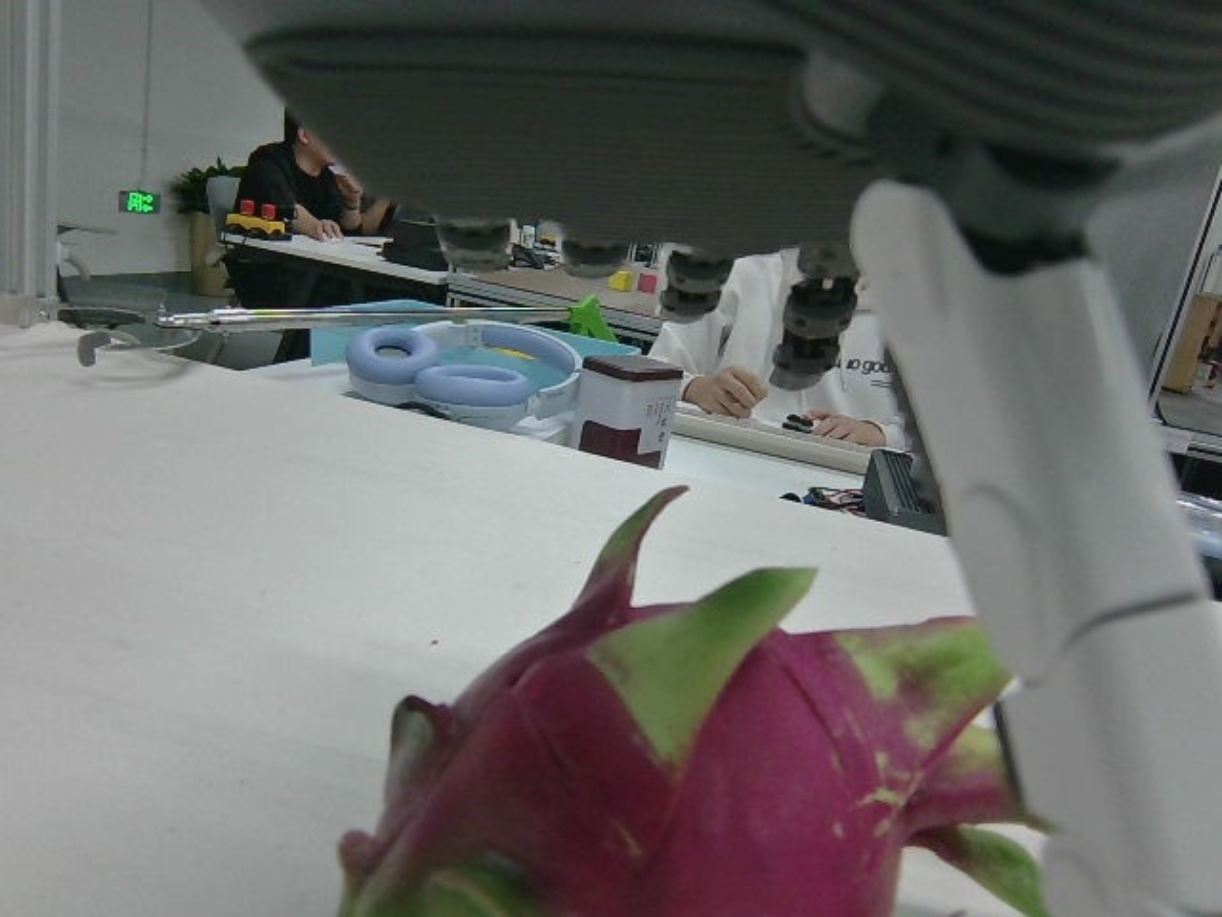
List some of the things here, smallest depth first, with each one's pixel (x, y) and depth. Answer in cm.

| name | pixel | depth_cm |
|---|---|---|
| pink dragon fruit | [705, 757] | 15.6 |
| blue and white headphones | [396, 363] | 74.2 |
| black electronic device | [890, 493] | 79.8 |
| white keyboard | [690, 421] | 114.3 |

